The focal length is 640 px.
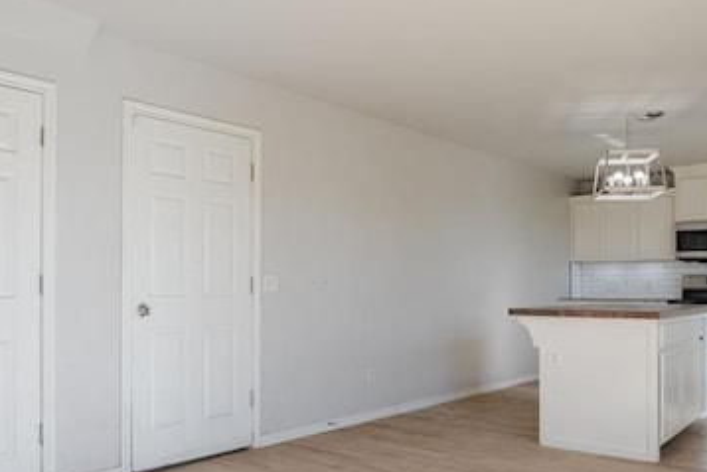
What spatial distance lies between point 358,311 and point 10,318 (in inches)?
100

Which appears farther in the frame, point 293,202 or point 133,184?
point 293,202

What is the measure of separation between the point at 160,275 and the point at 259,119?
4.28ft

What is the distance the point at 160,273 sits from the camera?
156 inches

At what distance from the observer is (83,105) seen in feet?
12.1

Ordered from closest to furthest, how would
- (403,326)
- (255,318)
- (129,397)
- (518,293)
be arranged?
(129,397) < (255,318) < (403,326) < (518,293)

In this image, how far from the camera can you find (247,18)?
3553 mm

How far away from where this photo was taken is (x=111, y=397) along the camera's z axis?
3.68 metres

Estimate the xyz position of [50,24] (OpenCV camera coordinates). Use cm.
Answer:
(-152, -106, 351)

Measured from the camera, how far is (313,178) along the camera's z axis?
193 inches

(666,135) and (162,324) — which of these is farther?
(666,135)

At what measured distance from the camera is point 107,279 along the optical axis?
3.71m

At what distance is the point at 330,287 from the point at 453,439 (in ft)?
4.81

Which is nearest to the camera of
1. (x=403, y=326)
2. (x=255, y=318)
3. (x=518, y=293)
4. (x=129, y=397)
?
(x=129, y=397)

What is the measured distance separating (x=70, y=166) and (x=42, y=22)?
72cm

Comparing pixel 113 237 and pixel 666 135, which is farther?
pixel 666 135

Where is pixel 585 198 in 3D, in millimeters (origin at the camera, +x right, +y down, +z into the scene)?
(2927, -463, 7939)

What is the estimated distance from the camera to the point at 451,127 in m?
5.75

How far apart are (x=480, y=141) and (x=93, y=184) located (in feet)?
12.2

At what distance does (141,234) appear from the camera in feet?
12.7

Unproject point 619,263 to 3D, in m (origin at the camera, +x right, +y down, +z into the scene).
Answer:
(3.41, 0.36, 7.98)

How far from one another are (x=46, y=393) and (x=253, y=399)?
135 cm

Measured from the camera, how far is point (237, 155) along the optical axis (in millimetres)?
4406
